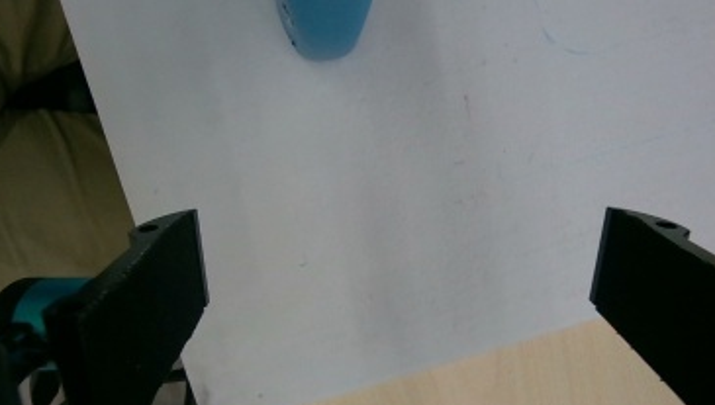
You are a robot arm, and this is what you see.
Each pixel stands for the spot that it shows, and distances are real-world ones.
Input: Now find how far the spot at pixel [96, 339] is from the spot at pixel [351, 394]. Use a full sentence.
Output: Going straight from the spot at pixel [351, 394] to the spot at pixel [96, 339] covers 27.7 cm.
Input: Work out how far the spot at pixel [214, 135] is from the camera's viewpoint. Use a full sentence.
Output: The spot at pixel [214, 135] lies at roughly 27.8 cm from the camera.
Input: Can you tell how far the spot at pixel [641, 261] is from the camera? Use a full sentence.
Output: The distance from the camera to the spot at pixel [641, 261] is 8.6 cm.
Input: i need the depth for the spot at pixel [351, 394]
Use a full sentence.
Output: From the lens, the spot at pixel [351, 394] is about 30.9 cm away.
Input: How far from the camera would you say the spot at pixel [96, 339] is? Use a full sentence.
Output: The distance between the camera and the spot at pixel [96, 339] comes out to 6.1 cm.
Input: So how far away from us is the spot at pixel [492, 286] in this picture? Use a full sentence.
Output: Seen from the camera, the spot at pixel [492, 286] lies at a depth of 31.1 cm.
